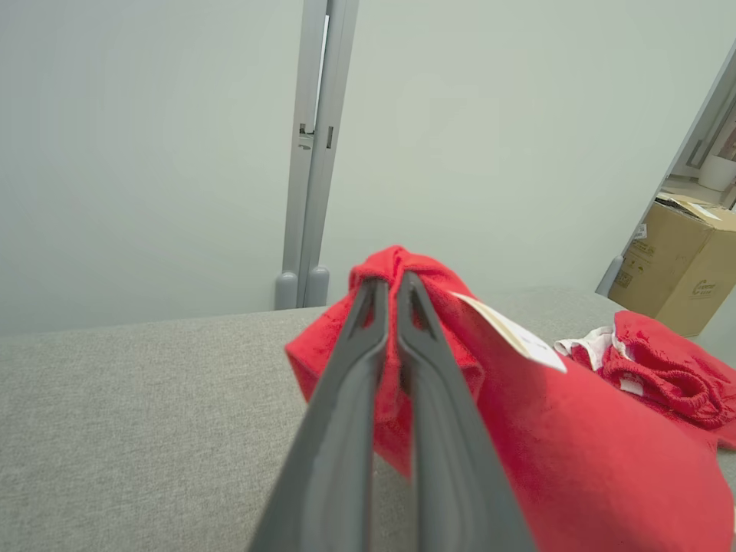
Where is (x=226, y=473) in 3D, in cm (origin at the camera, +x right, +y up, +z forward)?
(-7.6, -10.6, 20.3)

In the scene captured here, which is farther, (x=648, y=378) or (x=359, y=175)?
(x=359, y=175)

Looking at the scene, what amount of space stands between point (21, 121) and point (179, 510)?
15.73 inches

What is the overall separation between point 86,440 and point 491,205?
2.180 ft

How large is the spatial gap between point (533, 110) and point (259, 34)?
1.477ft

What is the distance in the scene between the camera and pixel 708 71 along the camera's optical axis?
687 mm

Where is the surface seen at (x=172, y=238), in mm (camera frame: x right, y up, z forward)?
(-261, 51, 503)

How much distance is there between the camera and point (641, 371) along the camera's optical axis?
12.68 inches

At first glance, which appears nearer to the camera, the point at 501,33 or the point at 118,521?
the point at 118,521

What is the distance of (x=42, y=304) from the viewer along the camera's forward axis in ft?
1.51

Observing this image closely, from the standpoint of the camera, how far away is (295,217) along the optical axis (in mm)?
581

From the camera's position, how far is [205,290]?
57.1 centimetres

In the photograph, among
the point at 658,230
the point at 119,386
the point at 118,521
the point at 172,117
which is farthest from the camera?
the point at 658,230

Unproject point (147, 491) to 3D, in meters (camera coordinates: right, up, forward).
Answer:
(-0.110, -0.108, 0.187)

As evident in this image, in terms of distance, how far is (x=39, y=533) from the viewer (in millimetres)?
161

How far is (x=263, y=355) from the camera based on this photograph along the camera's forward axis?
28.2cm

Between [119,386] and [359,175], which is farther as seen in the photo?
[359,175]

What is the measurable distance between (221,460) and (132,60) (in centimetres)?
39.6

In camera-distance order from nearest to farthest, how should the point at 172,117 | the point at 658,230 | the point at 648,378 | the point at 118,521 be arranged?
the point at 118,521, the point at 648,378, the point at 172,117, the point at 658,230

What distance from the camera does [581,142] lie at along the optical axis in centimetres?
68.2

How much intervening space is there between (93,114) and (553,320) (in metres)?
0.54

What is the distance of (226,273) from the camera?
573 millimetres

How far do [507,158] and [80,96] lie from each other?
60.9 centimetres
